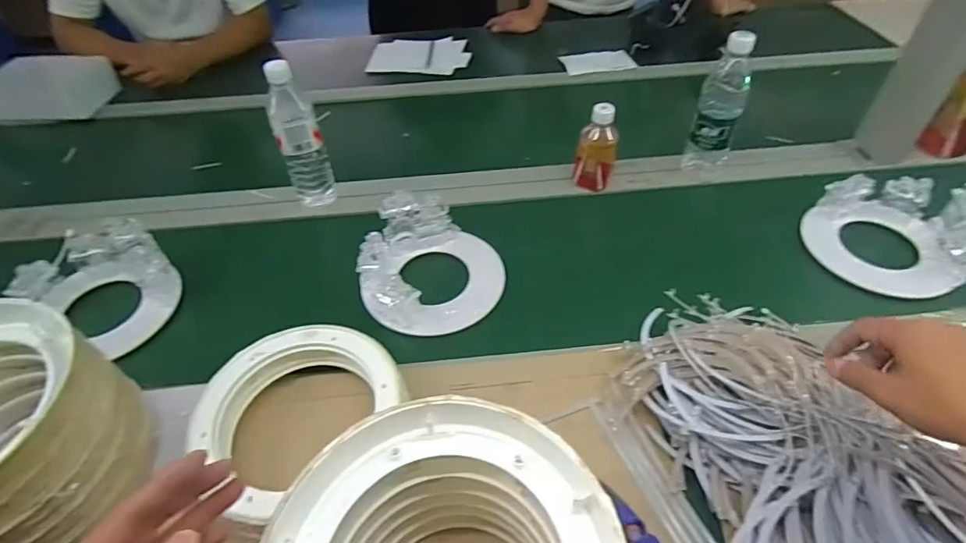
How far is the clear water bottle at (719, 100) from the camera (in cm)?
76.9
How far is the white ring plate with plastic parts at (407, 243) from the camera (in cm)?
67.8
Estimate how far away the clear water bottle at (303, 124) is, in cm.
73.9
